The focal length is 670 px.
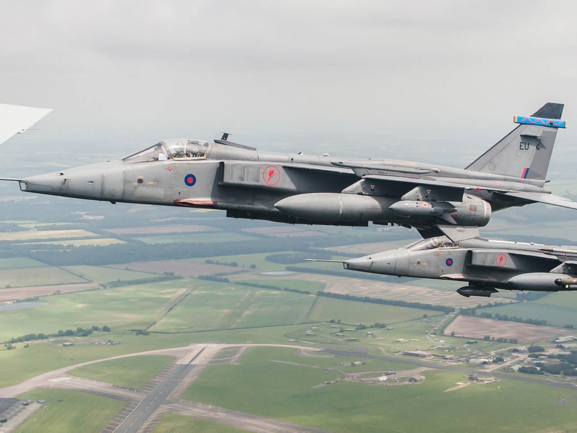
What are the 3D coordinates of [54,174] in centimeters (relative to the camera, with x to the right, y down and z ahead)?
(-769, -137, 2228)

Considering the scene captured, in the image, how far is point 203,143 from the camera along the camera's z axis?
24683 mm

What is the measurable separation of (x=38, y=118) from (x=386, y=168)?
13.0 m

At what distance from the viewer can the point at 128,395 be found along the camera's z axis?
248 feet

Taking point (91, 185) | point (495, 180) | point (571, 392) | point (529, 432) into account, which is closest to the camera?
point (91, 185)

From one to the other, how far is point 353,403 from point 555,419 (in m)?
21.1

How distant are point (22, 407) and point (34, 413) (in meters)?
1.97

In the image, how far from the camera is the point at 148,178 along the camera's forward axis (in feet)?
77.6

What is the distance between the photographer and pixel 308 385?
7741 cm

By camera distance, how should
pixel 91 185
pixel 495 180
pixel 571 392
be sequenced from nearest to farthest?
pixel 91 185 → pixel 495 180 → pixel 571 392

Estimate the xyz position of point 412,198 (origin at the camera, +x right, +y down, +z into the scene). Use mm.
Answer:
(4772, -693, 25508)

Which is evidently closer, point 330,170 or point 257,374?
point 330,170

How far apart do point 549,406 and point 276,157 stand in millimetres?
59663

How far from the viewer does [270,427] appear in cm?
6585

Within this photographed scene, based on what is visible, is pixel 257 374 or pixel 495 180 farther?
pixel 257 374

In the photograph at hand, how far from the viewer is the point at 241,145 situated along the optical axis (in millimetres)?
25059

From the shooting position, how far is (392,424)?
6625cm

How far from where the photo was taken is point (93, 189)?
22926 mm

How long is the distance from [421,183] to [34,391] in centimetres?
6384

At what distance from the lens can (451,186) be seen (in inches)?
1009

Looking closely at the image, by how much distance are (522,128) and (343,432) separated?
4233 cm

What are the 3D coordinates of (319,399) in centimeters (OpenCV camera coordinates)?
(344, 1994, 7299)
